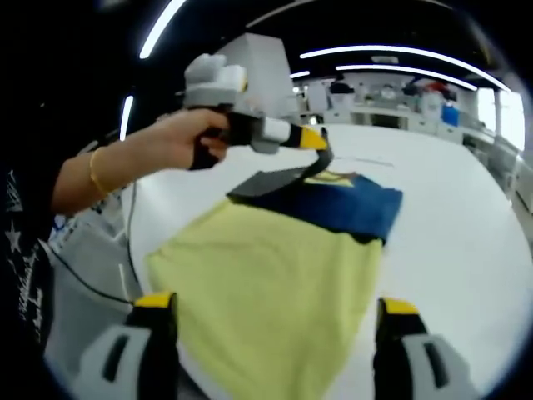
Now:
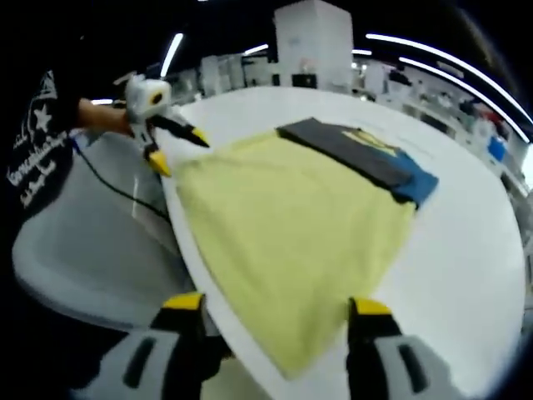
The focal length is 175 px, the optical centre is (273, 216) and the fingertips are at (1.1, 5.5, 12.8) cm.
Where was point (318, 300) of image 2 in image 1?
[294, 373]
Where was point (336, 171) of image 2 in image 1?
[292, 230]
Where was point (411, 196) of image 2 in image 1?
[375, 231]
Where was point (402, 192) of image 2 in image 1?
[364, 231]
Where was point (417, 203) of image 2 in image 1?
[383, 238]
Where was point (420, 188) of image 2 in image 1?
[384, 214]
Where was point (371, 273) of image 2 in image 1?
[343, 336]
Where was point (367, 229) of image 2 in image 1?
[331, 290]
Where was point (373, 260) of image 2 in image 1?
[343, 321]
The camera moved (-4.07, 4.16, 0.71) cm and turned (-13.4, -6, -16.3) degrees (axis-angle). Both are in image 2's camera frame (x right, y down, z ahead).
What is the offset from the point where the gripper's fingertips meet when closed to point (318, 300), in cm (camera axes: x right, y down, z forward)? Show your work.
In image 1: (294, 373)
Lens distortion: too large to triangulate
Depth ≈ 12.8 cm
Right of the camera ≈ 3.7 cm
Down from the camera ≈ 6.9 cm
Offset = (right, down, depth) − fingertips = (3.7, 6.9, 12.8) − (1.1, 5.5, 12.8) = (2.6, 1.4, 0.0) cm
Is that point where the fingertips would close? maybe
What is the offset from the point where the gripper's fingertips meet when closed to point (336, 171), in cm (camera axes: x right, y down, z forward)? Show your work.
In image 1: (292, 230)
Lens distortion: too large to triangulate
Depth ≈ 25.3 cm
Right of the camera ≈ 9.8 cm
Down from the camera ≈ -7.0 cm
Offset = (right, down, depth) − fingertips = (9.8, -7.0, 25.3) − (1.1, 5.5, 12.8) = (8.7, -12.5, 12.5) cm
Is that point where the fingertips would close? no
